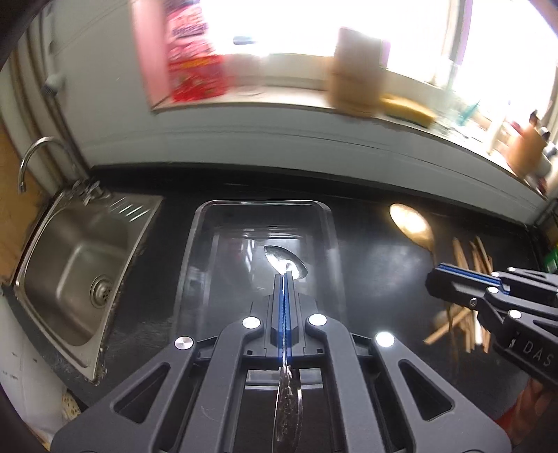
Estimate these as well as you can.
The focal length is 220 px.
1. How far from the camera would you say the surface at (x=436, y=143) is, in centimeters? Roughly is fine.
About 29 centimeters from the camera.
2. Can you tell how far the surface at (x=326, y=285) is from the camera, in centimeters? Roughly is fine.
Estimated at 29 centimeters.
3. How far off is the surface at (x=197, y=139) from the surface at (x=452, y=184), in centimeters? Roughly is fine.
roughly 54 centimeters
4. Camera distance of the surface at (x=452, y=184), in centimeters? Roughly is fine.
Approximately 34 centimeters.
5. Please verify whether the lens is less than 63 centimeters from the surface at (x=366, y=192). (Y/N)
Y
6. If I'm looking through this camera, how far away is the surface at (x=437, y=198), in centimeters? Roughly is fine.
The depth is 37 centimeters.
